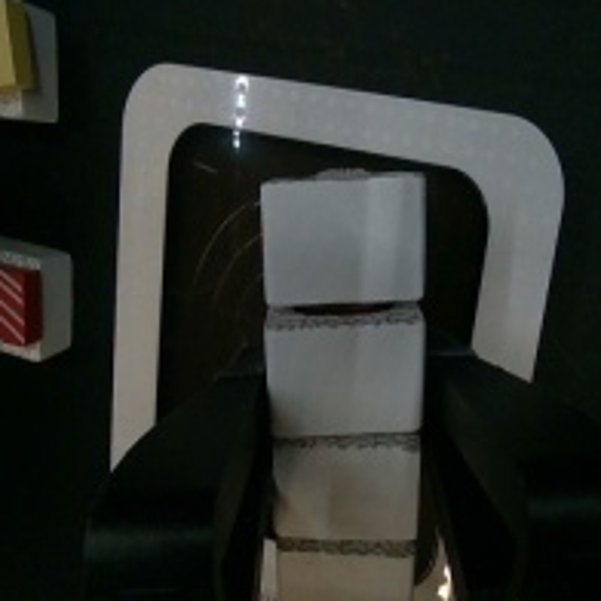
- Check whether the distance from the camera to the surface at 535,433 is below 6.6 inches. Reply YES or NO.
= YES
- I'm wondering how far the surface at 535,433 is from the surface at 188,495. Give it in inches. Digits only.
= 2.3
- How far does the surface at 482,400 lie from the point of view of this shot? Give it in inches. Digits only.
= 3.7
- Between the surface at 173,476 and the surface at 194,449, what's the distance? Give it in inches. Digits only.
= 0.3
